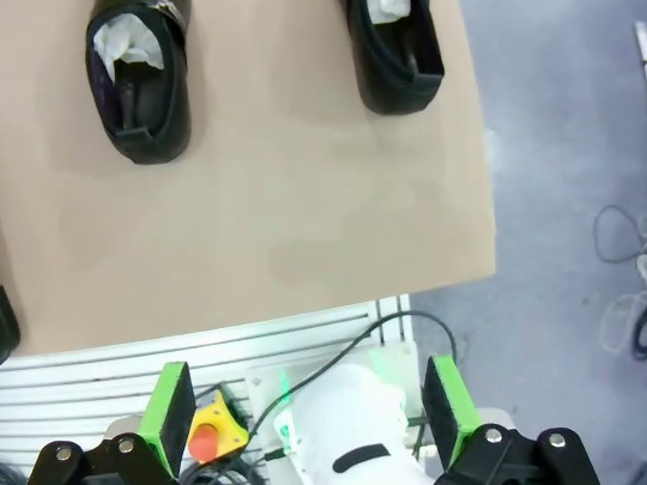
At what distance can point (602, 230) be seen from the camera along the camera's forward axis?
1501 millimetres

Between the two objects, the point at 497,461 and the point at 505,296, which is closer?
the point at 497,461

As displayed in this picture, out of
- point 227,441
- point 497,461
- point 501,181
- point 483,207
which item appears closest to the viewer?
point 497,461

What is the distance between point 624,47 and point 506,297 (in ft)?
4.007

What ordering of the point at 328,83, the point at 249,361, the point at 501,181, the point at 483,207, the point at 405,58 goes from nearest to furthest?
the point at 405,58 < the point at 328,83 < the point at 483,207 < the point at 249,361 < the point at 501,181

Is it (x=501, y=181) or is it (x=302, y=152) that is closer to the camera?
(x=302, y=152)

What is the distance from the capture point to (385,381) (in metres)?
0.582

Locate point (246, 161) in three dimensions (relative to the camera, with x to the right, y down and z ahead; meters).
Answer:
(-0.073, -0.077, 0.402)

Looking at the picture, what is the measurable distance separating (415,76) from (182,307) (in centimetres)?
30.2

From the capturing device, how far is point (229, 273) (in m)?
0.416

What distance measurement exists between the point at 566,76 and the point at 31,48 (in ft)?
5.468

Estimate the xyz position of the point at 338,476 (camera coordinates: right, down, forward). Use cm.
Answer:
(1.6, 22.5, 38.0)

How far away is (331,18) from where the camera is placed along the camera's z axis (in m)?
0.393

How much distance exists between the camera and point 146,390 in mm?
558

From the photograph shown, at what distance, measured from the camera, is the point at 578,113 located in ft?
4.657

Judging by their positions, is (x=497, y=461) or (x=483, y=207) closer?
(x=497, y=461)

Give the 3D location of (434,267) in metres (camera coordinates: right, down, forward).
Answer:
(0.116, 0.026, 0.448)

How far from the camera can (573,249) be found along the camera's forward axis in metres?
1.489

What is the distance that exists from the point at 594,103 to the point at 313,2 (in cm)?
153.3

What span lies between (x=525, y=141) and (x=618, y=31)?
78.9 centimetres

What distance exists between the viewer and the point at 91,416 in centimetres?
55.2

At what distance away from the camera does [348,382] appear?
540 mm

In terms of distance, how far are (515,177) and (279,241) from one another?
4.082 feet
